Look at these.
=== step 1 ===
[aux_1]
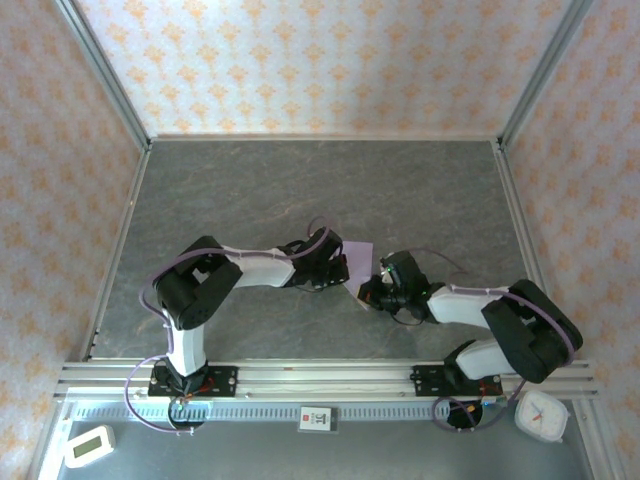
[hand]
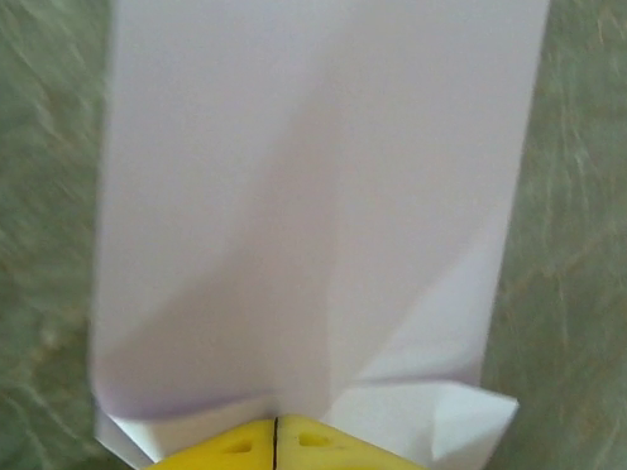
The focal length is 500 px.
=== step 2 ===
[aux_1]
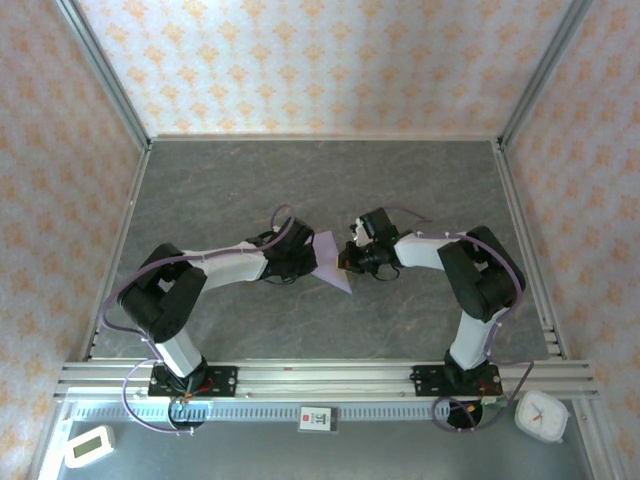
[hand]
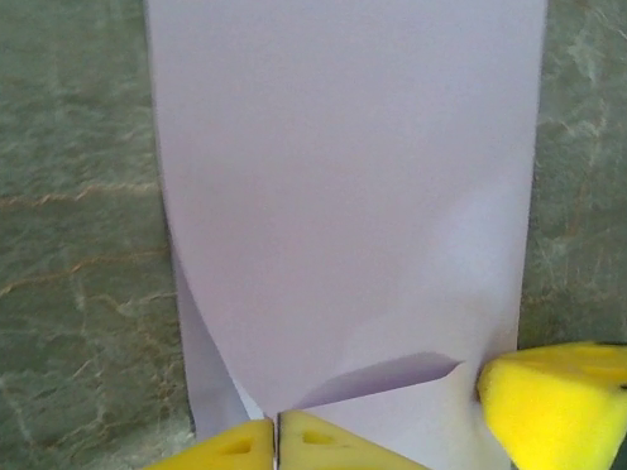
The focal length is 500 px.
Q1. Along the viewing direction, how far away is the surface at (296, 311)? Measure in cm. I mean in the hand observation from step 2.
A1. I'd estimate 10.9 cm.

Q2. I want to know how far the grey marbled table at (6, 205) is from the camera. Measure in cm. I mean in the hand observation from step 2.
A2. The grey marbled table at (6, 205) sits about 7.8 cm away.

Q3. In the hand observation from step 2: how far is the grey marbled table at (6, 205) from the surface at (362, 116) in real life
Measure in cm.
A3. About 7.2 cm apart.

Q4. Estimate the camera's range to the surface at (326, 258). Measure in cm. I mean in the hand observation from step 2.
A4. 11.0 cm from the camera.

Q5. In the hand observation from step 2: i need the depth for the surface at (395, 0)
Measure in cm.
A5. I'd say 11.0 cm.

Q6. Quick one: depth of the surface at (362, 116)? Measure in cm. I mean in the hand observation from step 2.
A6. 11.0 cm or so.

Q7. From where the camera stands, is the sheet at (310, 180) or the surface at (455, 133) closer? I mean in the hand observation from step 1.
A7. The sheet at (310, 180), by the look of it.

